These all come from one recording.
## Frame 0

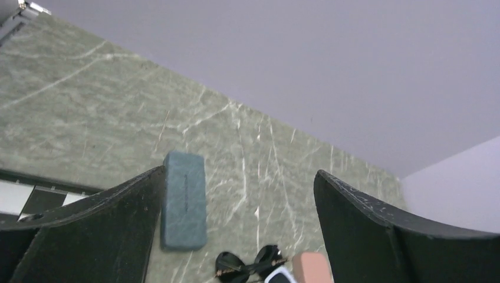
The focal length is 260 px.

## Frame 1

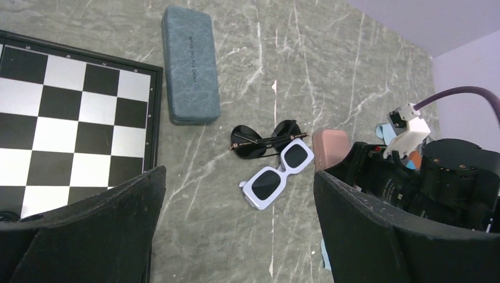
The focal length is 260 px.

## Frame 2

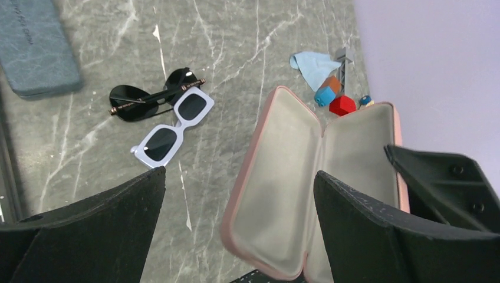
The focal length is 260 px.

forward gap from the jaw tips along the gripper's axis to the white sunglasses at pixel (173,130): 16.5 centimetres
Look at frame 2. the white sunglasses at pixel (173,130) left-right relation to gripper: left
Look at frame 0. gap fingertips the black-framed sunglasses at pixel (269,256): 36.3 centimetres
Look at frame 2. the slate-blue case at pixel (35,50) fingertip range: 29.4 centimetres
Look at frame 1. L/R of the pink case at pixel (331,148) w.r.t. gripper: right
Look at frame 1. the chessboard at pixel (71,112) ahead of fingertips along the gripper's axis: 11.8 centimetres
